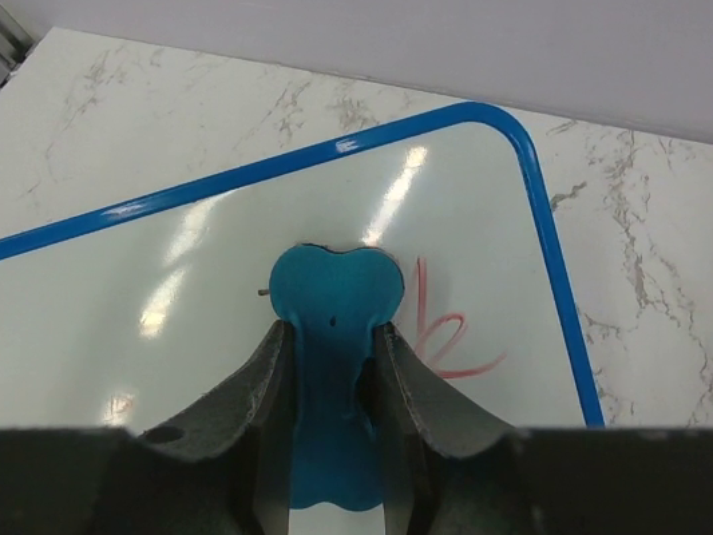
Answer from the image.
(1) Depth order question: does the red scribble seen at <447, 340> come after the eraser seen at <331, 289> going away from the camera? Return a boolean.
Solution: True
(2) Going by depth from the camera, is pixel <39, 308> the nearer one relative to pixel <545, 48>? Return a boolean.
Solution: False
(3) Need depth of pixel <702, 373> from the camera. I need it in inches.
Solution: That's 9.2 inches.
